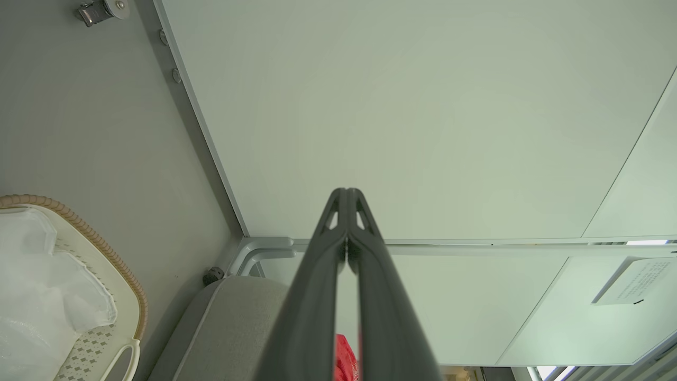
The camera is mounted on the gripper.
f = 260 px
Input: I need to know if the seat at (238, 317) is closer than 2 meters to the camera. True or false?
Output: true
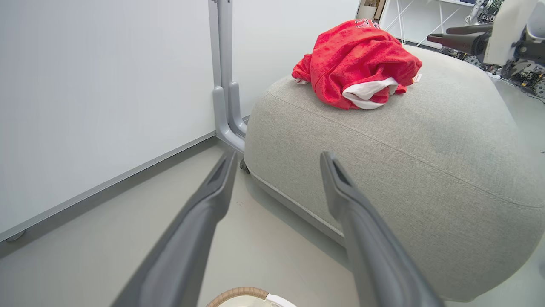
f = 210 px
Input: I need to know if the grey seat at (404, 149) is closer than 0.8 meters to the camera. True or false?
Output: true
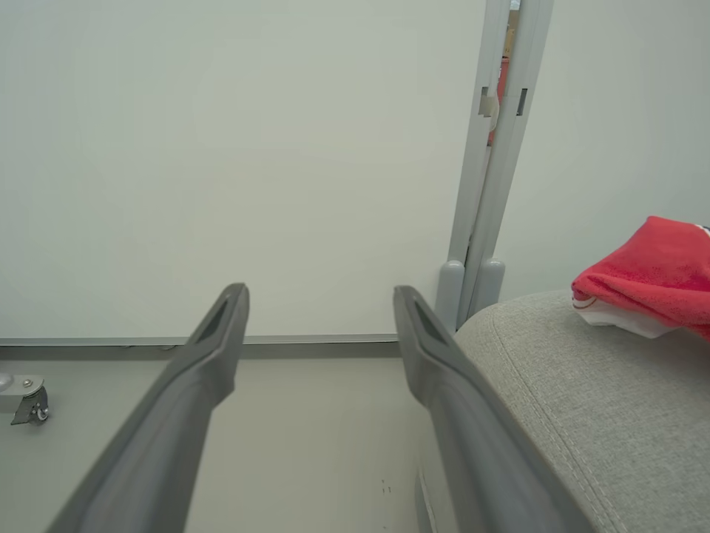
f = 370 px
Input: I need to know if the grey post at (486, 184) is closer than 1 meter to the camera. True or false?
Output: true
